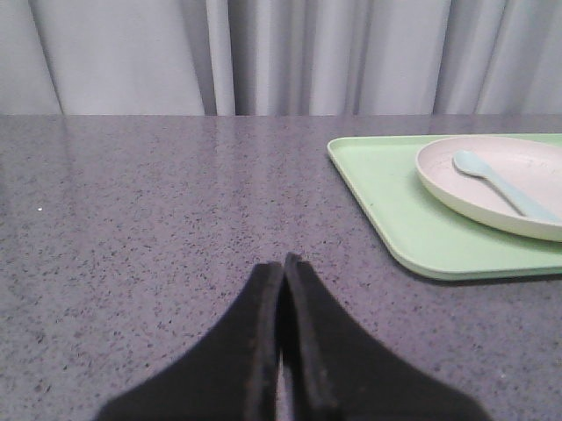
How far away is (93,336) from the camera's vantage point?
24.4 cm

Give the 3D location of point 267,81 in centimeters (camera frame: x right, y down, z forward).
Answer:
(-2.1, -15.9, 62.4)

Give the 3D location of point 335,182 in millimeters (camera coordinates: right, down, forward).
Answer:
(54, -8, 436)

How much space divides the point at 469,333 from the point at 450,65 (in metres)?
0.518

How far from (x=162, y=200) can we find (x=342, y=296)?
7.65 inches

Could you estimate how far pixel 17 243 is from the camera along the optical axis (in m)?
0.323

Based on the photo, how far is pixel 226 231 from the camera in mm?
347

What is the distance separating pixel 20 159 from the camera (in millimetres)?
464

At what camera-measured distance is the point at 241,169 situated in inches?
18.05

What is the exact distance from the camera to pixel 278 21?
0.594 m

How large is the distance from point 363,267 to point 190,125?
35.9cm

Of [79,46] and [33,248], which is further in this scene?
[79,46]

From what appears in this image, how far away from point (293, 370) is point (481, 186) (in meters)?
0.385

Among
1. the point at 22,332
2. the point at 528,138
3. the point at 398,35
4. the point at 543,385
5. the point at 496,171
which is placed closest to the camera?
the point at 543,385

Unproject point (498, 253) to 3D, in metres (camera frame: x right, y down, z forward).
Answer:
(0.162, 0.047, 0.324)

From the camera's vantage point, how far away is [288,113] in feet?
2.225

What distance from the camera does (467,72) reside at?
0.658 meters

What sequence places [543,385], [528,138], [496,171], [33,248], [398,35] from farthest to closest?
[398,35] → [528,138] → [496,171] → [33,248] → [543,385]

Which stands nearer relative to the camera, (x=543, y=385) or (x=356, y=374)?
(x=356, y=374)

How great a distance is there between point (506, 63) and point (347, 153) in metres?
0.341

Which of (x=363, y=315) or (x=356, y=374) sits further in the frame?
(x=363, y=315)

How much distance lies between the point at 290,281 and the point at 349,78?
1.938 ft

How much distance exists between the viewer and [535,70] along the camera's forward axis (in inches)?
26.66
